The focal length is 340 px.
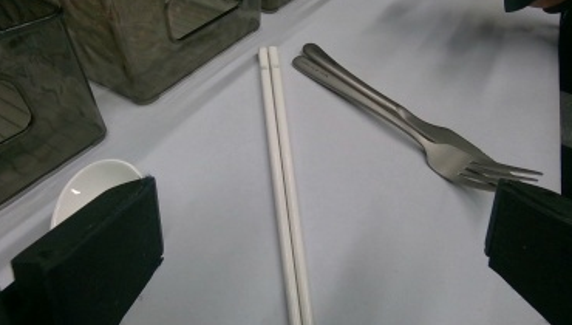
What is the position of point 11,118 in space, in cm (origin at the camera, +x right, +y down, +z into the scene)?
(-17.3, -2.8, 21.5)

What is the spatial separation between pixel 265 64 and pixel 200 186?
0.126 metres

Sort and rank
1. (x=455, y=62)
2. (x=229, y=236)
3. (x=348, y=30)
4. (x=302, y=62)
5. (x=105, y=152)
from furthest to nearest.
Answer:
(x=348, y=30) > (x=455, y=62) > (x=302, y=62) > (x=105, y=152) > (x=229, y=236)

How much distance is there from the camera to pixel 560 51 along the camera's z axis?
329 millimetres

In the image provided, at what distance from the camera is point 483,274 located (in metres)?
0.162

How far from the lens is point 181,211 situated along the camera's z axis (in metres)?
0.179

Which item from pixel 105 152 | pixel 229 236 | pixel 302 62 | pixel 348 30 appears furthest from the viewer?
pixel 348 30

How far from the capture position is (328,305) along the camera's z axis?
149mm

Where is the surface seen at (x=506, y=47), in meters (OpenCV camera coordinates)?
(0.218, -0.114, 0.327)

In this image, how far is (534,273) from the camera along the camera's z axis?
71 millimetres

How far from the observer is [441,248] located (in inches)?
6.76

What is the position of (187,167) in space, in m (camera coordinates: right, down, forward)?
(-0.058, 0.003, 0.199)

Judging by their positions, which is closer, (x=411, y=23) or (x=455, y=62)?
(x=455, y=62)

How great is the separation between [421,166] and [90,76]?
0.236 m

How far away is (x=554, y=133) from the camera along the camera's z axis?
9.47 inches

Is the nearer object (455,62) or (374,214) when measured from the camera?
(374,214)

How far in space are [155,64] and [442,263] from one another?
209 millimetres

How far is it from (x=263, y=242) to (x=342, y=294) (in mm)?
46

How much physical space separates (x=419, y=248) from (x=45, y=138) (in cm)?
20.3

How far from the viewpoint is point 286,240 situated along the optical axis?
0.170 meters

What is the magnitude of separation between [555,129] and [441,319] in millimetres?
190

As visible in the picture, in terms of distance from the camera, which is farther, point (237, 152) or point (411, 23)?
point (411, 23)

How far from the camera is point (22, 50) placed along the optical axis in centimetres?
15.2
